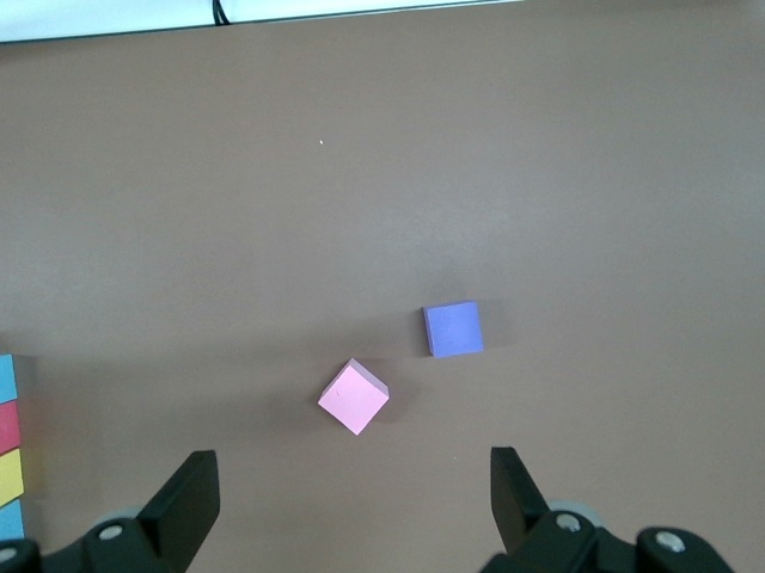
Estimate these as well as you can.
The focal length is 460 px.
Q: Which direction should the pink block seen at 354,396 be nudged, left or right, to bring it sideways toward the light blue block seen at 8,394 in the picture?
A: left
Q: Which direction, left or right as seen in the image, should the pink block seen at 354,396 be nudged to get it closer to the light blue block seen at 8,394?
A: left
